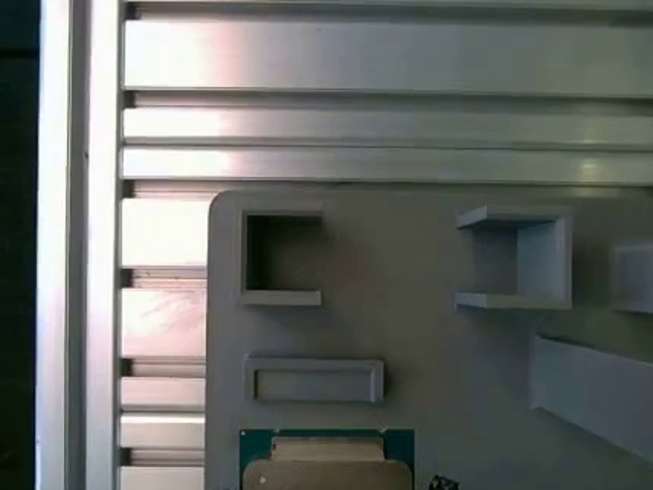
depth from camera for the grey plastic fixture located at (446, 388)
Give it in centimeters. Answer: That's 26.4 centimeters.
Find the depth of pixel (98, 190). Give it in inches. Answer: About 10.4 inches from the camera.
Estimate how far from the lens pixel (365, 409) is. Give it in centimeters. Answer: Maybe 26.1 centimeters.
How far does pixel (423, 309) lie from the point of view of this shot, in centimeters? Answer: About 26.5 centimeters.
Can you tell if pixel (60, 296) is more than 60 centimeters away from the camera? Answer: No
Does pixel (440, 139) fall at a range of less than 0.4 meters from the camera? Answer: Yes
